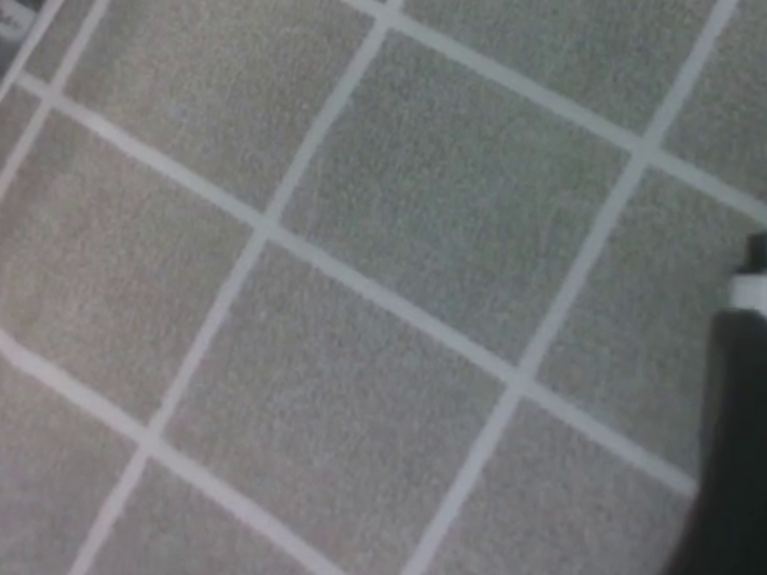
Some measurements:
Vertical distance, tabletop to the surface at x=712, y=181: 0.0 cm
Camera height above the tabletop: 15.5 cm
